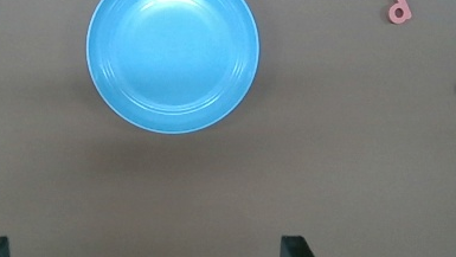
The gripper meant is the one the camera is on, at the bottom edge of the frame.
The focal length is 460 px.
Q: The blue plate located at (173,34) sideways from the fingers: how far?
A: right 7 mm
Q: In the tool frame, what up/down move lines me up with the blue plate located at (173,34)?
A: up 73 mm
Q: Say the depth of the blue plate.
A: roughly 544 mm
